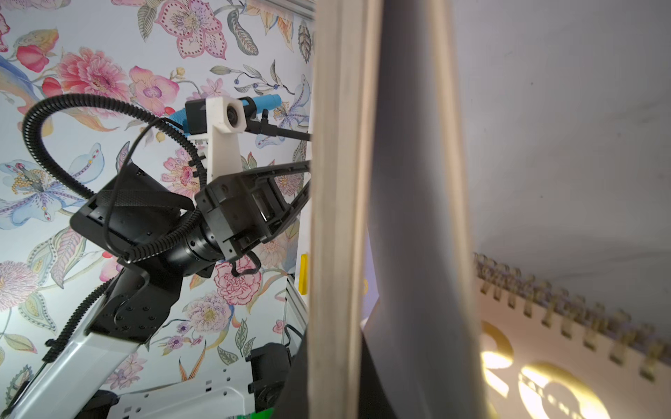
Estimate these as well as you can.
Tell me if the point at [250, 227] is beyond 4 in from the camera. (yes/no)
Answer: Yes
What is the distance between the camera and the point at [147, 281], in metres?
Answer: 0.228 m, roughly.
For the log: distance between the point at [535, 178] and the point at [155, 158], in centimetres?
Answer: roughly 71.3 cm
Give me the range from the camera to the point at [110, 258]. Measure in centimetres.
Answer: Close to 57.0 cm.
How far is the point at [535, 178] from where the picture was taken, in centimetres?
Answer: Approximately 18.2 cm.
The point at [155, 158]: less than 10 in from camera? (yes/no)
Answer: No
